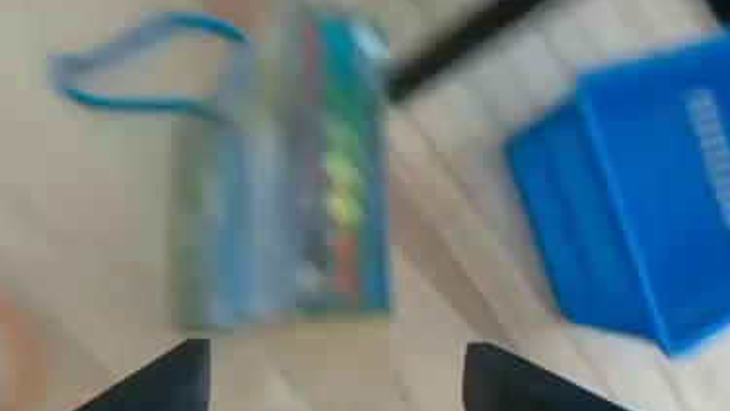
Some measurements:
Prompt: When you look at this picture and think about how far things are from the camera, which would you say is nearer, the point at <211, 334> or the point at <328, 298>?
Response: The point at <328, 298>.

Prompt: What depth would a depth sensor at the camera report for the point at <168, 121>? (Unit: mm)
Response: Approx. 222 mm.

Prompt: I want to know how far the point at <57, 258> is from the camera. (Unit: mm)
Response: Approx. 194 mm.

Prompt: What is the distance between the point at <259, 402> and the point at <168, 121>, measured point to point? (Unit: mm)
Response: Approx. 105 mm.

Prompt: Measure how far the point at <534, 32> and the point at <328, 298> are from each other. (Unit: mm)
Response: Approx. 233 mm.

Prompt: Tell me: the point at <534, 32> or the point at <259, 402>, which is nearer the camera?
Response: The point at <259, 402>.

